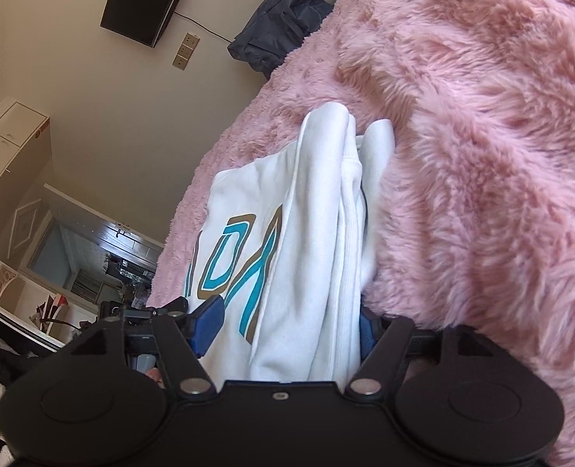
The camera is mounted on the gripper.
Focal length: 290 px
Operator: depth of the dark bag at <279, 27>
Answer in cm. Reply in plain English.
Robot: That's 107.8 cm.
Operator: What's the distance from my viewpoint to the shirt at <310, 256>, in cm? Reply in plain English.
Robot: It's 12.0 cm away.
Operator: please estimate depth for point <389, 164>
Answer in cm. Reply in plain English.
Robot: Close to 13.7 cm.
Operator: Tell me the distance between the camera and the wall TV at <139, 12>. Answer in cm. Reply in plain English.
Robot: The camera is 108.3 cm from the wall TV at <139, 12>.
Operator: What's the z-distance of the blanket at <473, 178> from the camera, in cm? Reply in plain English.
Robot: The blanket at <473, 178> sits about 8.8 cm away.
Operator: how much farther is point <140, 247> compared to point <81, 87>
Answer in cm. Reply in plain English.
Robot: 135.0 cm, approximately.
